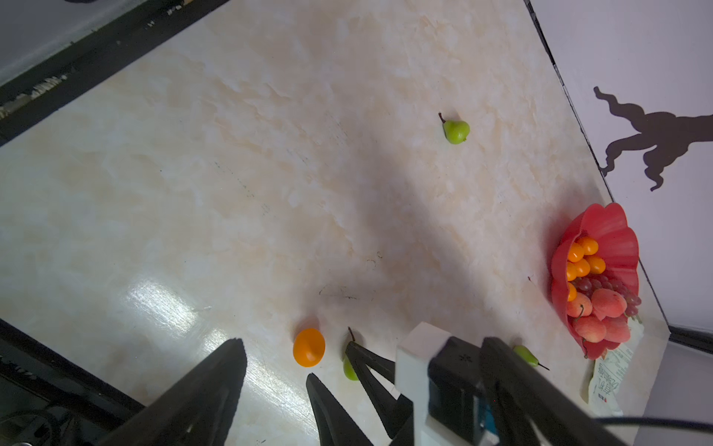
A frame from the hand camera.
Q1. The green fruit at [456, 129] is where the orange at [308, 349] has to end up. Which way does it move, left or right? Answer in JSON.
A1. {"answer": "right"}

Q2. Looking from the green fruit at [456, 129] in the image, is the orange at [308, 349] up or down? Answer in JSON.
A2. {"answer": "down"}

